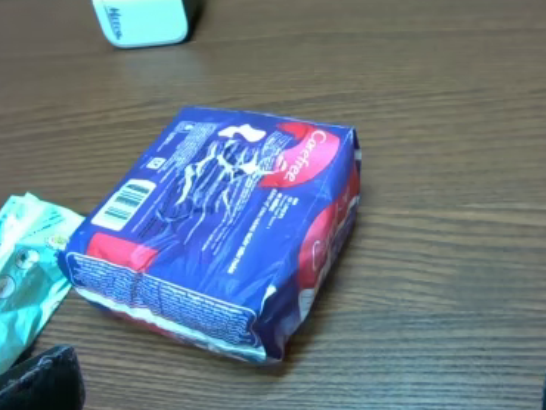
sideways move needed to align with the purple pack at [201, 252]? 50 mm left.
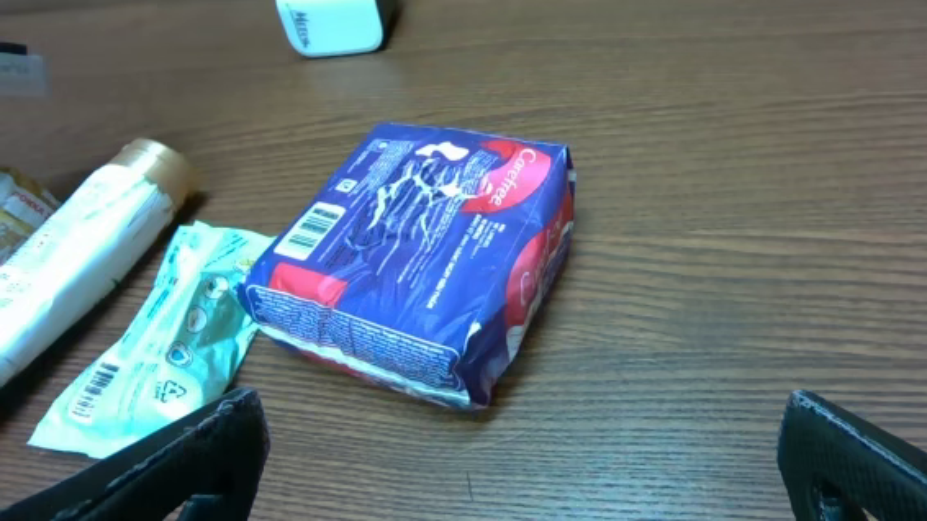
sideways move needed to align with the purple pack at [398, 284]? 49 mm left.
